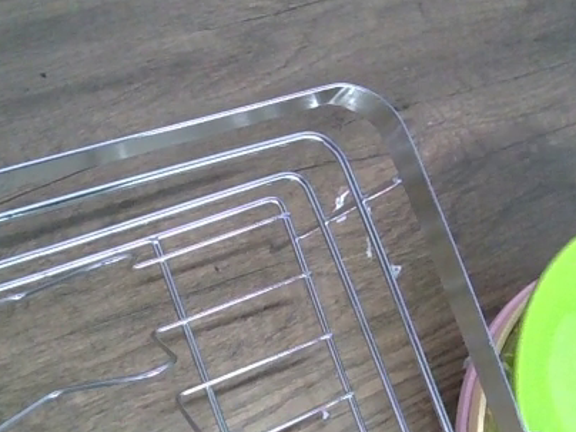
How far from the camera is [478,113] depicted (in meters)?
0.351

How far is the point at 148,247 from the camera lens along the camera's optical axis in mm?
271

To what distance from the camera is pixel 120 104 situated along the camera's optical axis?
28.5cm

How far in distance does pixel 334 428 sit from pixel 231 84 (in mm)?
188

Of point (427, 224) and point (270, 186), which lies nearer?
point (427, 224)

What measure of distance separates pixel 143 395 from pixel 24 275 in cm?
7.8

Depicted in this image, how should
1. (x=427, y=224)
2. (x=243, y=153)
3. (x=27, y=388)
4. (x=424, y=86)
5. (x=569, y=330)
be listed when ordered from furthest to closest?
(x=424, y=86) > (x=243, y=153) > (x=569, y=330) > (x=27, y=388) > (x=427, y=224)

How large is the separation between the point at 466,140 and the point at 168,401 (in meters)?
0.227

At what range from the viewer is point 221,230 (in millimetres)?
285

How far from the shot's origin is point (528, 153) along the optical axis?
35.6 cm

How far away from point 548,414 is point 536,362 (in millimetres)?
26

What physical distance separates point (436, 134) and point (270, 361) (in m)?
0.171

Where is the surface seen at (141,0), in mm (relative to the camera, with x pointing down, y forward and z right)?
(-113, 302, -78)

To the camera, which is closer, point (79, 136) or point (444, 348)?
point (79, 136)

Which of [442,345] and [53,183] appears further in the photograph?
[442,345]

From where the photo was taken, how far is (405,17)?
0.351m

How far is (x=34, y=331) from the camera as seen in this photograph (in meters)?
0.246

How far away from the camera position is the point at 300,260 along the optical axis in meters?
0.292

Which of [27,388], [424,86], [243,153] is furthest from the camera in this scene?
[424,86]

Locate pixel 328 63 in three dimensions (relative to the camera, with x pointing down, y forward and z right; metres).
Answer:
(-0.086, 0.328, 0.022)

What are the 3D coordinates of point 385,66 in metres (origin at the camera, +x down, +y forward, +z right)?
(-0.086, 0.339, 0.056)

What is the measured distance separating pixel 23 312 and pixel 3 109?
9.9cm

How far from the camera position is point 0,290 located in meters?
0.245
